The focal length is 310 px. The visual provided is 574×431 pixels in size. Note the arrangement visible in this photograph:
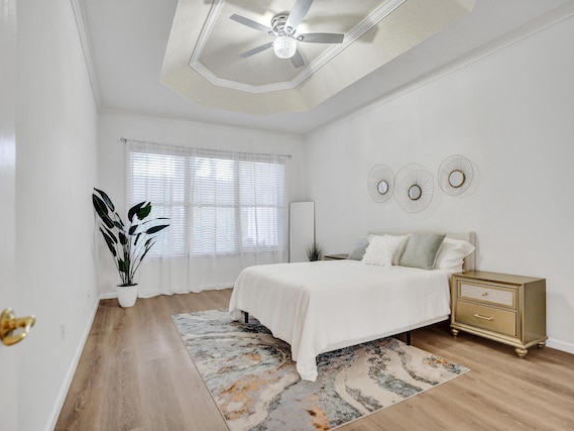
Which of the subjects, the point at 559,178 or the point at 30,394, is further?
the point at 559,178

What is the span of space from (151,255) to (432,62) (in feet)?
15.5

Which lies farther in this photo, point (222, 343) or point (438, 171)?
point (438, 171)

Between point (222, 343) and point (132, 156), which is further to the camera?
point (132, 156)

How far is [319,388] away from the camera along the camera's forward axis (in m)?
2.19

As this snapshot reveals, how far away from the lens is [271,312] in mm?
2832

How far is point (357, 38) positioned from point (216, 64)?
5.55ft

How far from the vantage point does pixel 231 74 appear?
4.13m

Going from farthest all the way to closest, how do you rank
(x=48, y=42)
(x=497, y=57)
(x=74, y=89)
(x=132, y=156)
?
(x=132, y=156) > (x=497, y=57) > (x=74, y=89) > (x=48, y=42)

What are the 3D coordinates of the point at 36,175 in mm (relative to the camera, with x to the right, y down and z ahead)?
(-1223, -197, 1535)

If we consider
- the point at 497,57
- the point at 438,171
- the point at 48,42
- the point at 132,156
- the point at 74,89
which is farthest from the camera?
the point at 132,156

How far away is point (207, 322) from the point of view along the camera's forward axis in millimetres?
3622

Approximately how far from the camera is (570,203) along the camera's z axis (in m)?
2.68

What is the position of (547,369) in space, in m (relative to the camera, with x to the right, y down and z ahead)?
(2.00, 1.19, 2.42)

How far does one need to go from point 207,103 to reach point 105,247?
265 cm

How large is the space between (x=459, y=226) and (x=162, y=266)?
429 cm

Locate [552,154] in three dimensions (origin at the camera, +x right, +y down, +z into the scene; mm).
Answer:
(2363, -539, 2805)

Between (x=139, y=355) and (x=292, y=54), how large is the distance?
10.0ft

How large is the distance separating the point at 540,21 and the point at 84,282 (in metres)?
4.91

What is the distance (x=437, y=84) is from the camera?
12.4 ft

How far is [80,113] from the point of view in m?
2.91

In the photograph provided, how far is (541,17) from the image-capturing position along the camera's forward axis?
9.18 ft

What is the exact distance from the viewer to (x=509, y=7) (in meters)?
2.67
